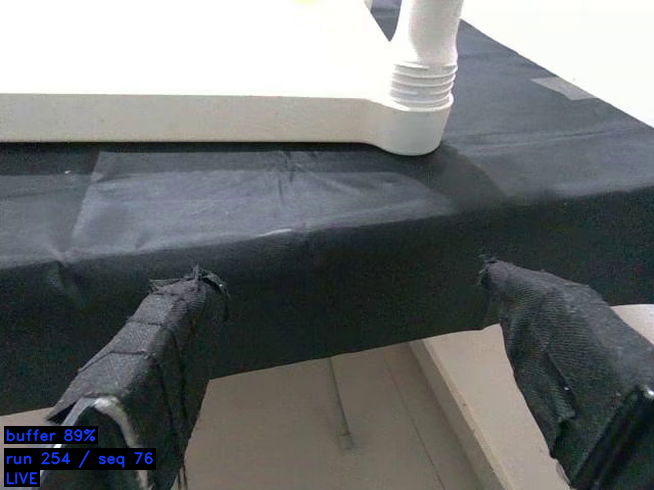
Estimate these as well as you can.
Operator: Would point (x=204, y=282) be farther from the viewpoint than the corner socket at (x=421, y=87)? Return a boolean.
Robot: false
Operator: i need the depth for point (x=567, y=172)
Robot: 0.280 m
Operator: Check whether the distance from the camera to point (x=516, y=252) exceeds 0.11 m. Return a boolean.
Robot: true
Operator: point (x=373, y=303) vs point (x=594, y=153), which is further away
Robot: point (x=594, y=153)
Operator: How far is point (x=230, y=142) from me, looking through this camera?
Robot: 0.297 m
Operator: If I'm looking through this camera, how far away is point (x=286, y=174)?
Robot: 0.270 m
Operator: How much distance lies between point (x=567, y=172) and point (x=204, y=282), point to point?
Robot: 0.274 m
